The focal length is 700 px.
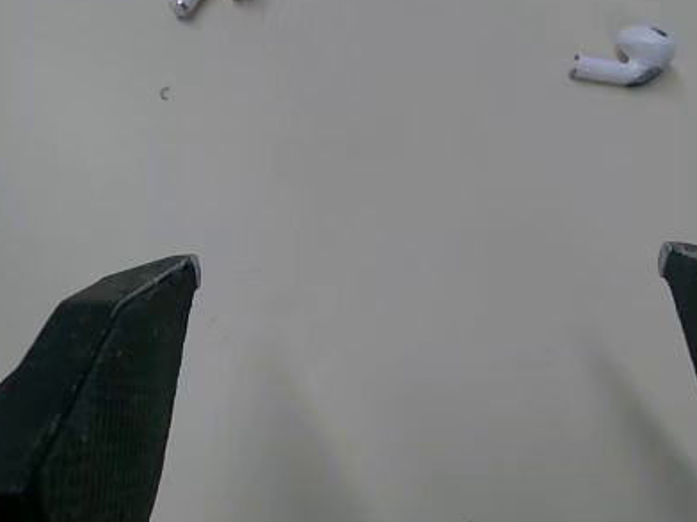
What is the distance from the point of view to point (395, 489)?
14.1cm

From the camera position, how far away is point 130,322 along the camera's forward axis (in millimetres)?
78

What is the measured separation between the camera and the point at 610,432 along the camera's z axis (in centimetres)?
13.0

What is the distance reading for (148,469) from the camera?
0.083m

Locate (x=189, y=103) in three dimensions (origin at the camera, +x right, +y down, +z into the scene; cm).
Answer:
(-4.3, -4.3, 18.9)

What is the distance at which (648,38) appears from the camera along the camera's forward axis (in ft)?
0.630

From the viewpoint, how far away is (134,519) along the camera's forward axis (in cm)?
7.8

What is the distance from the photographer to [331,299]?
15.7cm

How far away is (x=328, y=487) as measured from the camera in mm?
140

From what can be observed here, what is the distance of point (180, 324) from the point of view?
97 millimetres

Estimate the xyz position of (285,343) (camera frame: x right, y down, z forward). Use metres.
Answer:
(-0.013, 0.017, 0.150)

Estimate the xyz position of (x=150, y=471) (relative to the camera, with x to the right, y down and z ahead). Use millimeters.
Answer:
(-23, 24, 84)
